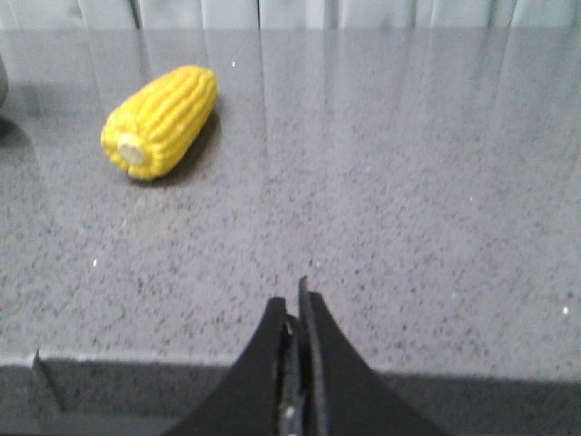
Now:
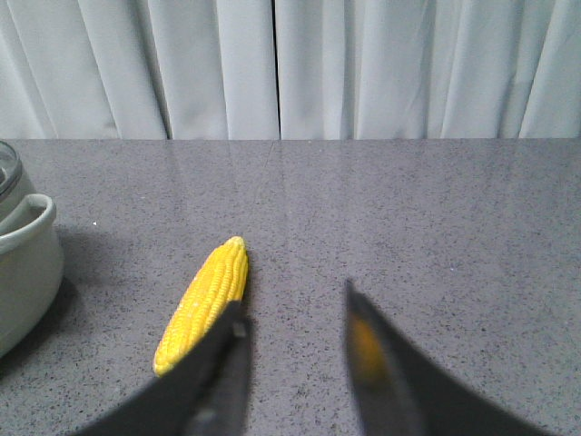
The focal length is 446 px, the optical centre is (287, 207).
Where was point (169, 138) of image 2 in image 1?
[138, 27]
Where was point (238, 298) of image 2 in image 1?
[204, 104]
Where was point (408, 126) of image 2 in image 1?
[395, 15]
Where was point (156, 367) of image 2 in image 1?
[104, 139]
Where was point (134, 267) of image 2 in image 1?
[90, 104]
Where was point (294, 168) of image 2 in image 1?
[273, 46]
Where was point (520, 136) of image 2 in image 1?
[512, 26]
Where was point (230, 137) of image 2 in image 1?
[204, 25]
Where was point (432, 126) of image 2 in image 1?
[421, 15]
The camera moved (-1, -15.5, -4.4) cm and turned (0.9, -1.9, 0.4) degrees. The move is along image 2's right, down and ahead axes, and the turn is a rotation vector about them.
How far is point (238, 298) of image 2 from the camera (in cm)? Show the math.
In image 1: (204, 104)
Lens distortion: small
With the camera's turn undone = (204, 104) rotated by (-0.9, 1.9, -0.4) degrees = (219, 112)
Shift in y = 112 - 298 = -186 px
Pixels from centre = 112 - 207 = -95 px
Depth = (focal length * move down - pixels from centre * move ahead) / shift = (446 * (-15.5) - (-95) * (-4.4)) / (-186) = (-6913 - 418) / (-186) = -7331 / (-186) = 39.4 cm
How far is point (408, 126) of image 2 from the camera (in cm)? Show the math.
In image 1: (395, 15)
Lens distortion: small
With the camera's turn undone = (395, 15) rotated by (-0.9, 1.9, -0.4) degrees = (409, 21)
Shift in y = 21 - 126 = -105 px
Pixels from centre = 21 - 207 = -186 px
Depth = (focal length * move down - pixels from centre * move ahead) / shift = (446 * (-15.5) - (-186) * (-4.4)) / (-105) = (-6913 - 818.4) / (-105) = -7731.4 / (-105) = 73.6 cm
